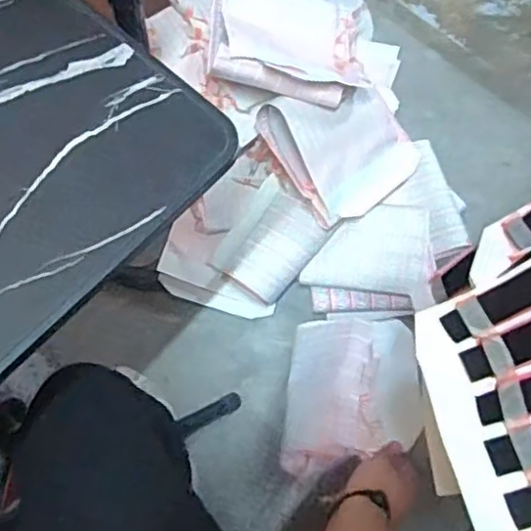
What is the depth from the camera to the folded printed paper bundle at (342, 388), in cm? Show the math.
Edge pixels: (314, 320), (313, 479)
Physical size parallel to the image plane ≈ 18.6 cm
Size in pixels = √((314 - 313)² + (479 - 320)²) = 159 px
Focal length ≈ 650 px
Distance = focal length · physical size / size in pixels = 650 · 18.6 / 159 = 76.0 cm
